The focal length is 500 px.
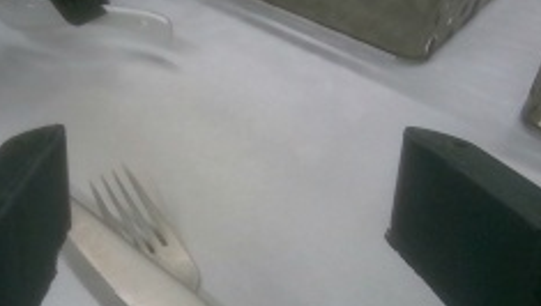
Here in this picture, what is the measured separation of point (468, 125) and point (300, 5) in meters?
0.121

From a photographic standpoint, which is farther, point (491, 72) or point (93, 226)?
point (491, 72)

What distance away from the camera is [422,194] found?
0.101m

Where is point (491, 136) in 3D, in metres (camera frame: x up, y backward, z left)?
(0.008, -0.249, -0.099)

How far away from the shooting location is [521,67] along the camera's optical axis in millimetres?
280

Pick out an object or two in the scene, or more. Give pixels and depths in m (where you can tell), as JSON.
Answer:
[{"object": "metal fork", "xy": [141, 219], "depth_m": 0.221}, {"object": "metal knife", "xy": [180, 304], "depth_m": 0.183}, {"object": "clear plastic spoon", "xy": [24, 3]}]

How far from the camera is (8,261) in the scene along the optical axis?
6.6 centimetres

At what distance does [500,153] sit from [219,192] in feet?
0.415

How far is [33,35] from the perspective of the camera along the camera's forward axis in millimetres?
322

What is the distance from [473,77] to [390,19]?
51mm

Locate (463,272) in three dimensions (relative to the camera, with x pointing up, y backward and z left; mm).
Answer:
(-20, -92, -32)

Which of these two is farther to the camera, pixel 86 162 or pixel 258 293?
pixel 86 162

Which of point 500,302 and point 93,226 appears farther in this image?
point 93,226

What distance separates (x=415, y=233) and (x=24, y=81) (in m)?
0.266

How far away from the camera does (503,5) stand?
0.316m

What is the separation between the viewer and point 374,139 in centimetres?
25.1

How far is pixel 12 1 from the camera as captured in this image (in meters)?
0.295

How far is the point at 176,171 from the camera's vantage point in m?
0.240
